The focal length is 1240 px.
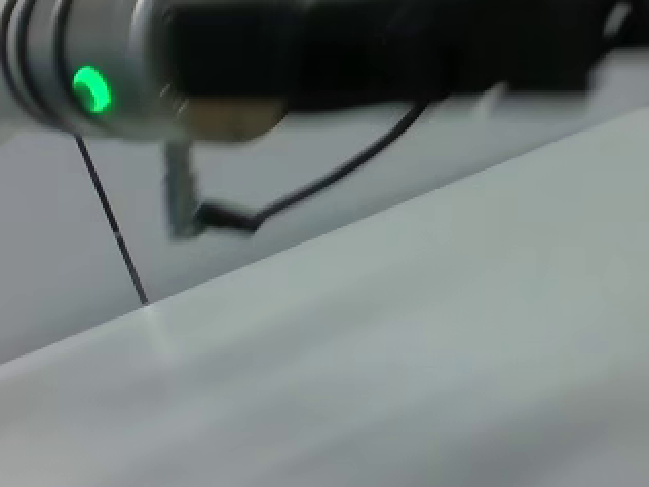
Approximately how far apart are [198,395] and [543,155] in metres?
0.331

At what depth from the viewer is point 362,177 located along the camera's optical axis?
0.858 metres

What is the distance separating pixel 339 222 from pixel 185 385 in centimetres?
22.2

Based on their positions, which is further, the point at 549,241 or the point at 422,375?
the point at 549,241

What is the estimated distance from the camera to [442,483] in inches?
19.44

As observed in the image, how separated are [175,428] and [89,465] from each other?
0.044 m

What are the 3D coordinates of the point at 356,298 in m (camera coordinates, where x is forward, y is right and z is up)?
(0.713, 0.018, -0.032)

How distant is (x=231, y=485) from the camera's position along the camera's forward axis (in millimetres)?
550

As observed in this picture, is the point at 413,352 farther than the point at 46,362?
No

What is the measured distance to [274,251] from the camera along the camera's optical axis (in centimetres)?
85.3

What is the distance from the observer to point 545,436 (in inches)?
19.76

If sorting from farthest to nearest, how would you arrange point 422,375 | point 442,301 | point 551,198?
point 551,198 > point 442,301 > point 422,375

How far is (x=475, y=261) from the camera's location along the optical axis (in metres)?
0.709

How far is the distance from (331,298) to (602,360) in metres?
0.215

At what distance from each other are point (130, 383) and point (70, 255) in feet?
0.486

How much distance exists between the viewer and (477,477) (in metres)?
0.490

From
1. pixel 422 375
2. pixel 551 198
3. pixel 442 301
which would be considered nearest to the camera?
pixel 422 375

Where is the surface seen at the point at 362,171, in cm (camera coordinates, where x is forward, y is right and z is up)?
(85.7, 2.6, 5.0)

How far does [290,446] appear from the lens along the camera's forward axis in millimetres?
568

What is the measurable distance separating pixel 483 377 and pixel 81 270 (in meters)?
0.348

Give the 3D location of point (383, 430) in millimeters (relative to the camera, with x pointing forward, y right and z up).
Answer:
(554, 26, -83)

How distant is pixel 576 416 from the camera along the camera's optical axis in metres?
0.510

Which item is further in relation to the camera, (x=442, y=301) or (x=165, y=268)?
(x=165, y=268)
